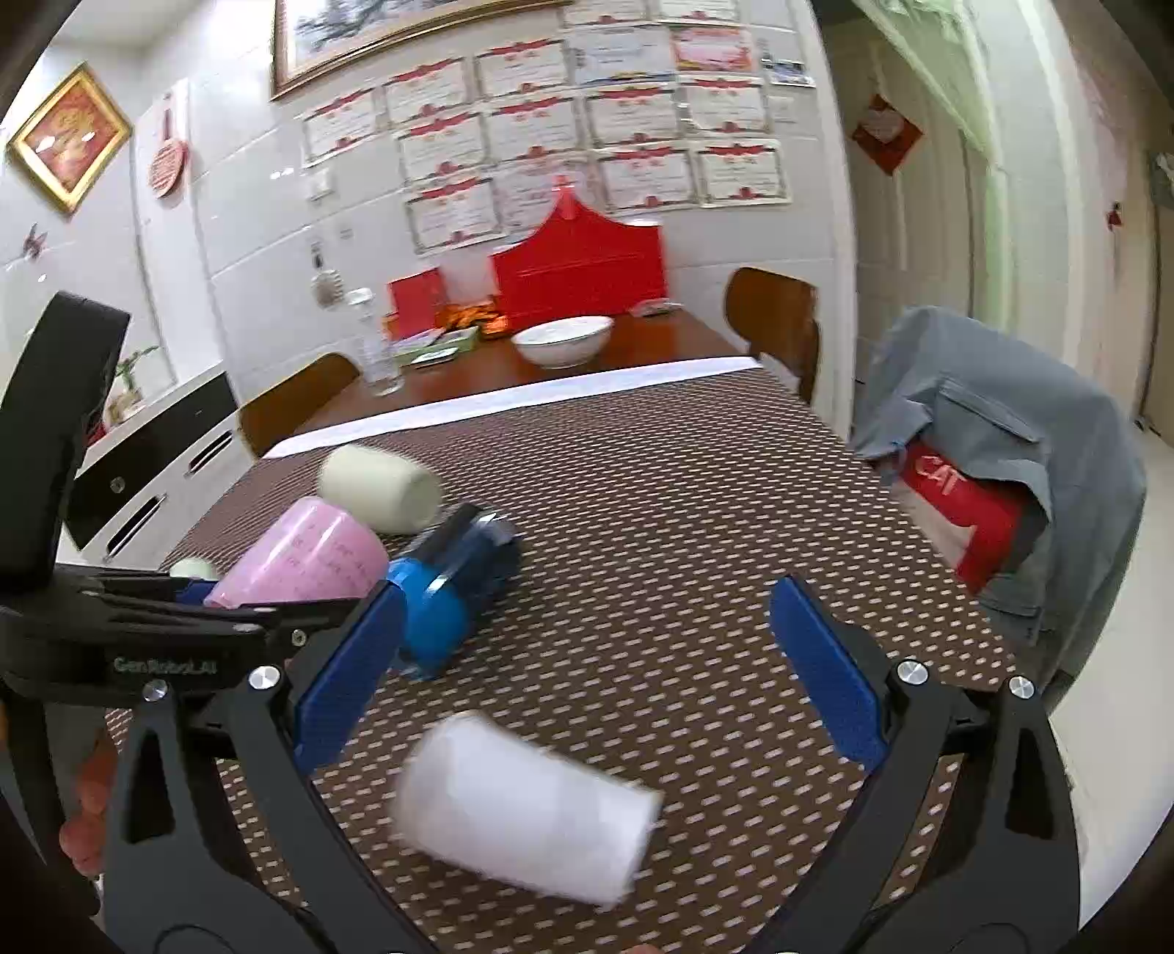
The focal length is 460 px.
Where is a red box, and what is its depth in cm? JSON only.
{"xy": [417, 296], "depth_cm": 108.1}
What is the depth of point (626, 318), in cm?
100.5
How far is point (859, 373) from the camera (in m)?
1.85
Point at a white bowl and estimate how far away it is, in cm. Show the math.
Pixel: (564, 343)
Opposite edges: (521, 353), (610, 333)
Span in the image = sqrt((610 - 521)^2 + (353 - 333)^2) = 91 px
Physical span: about 15.0 cm
Depth = focal length * physical span / span in the image = 460 * 15.0 / 91 = 75.8 cm
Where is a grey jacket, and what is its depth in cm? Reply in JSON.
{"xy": [976, 372], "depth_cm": 41.7}
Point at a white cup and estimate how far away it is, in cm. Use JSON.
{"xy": [515, 813], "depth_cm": 12.1}
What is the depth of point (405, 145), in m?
0.99
